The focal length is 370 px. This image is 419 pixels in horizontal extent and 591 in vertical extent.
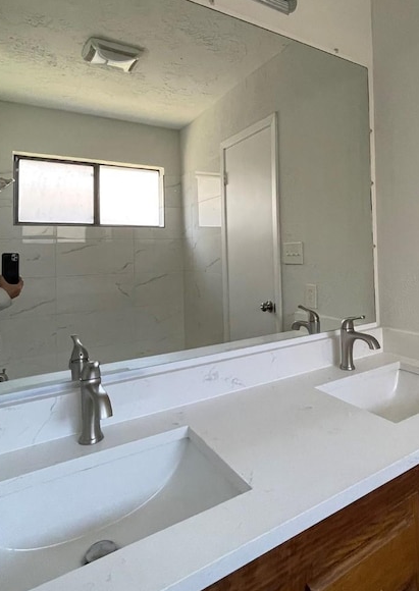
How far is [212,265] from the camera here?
138cm

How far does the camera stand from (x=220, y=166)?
4.39 ft

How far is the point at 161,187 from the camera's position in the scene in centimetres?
124

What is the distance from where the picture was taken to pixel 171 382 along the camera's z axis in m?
1.10

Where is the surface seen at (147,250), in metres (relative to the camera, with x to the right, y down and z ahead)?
(-0.20, -0.16, 1.26)

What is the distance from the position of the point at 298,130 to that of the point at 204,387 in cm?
103

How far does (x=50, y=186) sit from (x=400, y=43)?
1.39 metres

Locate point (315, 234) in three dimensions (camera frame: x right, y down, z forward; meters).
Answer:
(0.44, -0.25, 1.46)

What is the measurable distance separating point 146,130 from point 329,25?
860mm

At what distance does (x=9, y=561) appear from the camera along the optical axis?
770 millimetres

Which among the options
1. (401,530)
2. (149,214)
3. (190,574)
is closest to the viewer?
(190,574)

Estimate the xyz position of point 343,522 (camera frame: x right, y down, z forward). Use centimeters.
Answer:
(26, 42, 74)

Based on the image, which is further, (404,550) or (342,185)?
(342,185)

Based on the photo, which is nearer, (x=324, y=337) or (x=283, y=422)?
(x=283, y=422)

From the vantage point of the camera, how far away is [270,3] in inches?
44.9

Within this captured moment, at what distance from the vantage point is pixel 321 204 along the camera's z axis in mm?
1452

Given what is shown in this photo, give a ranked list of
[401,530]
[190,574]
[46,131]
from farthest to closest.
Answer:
[46,131] > [401,530] > [190,574]

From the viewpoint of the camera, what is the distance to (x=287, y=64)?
129cm

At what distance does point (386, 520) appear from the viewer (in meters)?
0.81

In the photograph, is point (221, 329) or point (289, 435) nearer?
point (289, 435)

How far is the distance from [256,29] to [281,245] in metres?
0.79

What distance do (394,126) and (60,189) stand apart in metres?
1.24

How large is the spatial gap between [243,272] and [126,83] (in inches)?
30.2
